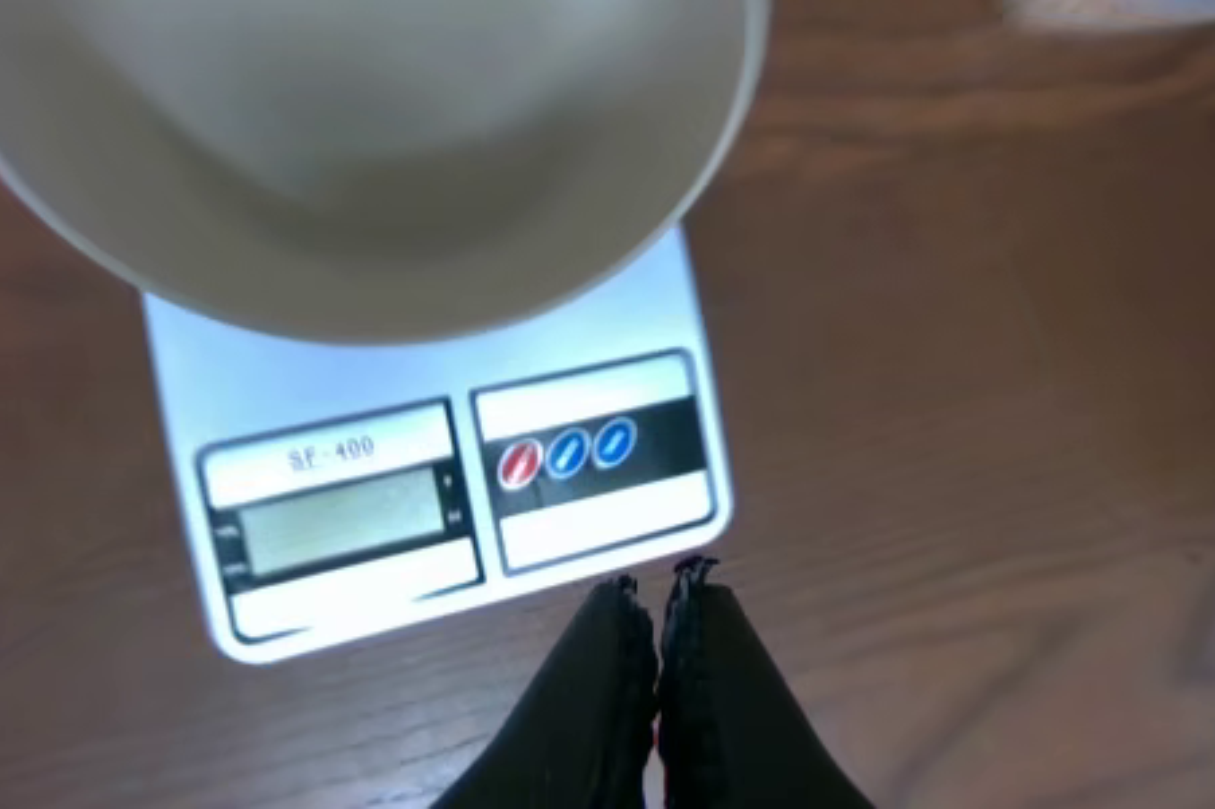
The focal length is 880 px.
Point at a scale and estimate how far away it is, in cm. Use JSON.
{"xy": [417, 482], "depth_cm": 24.5}
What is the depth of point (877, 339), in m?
0.308
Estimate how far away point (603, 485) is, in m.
0.260
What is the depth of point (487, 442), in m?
0.250
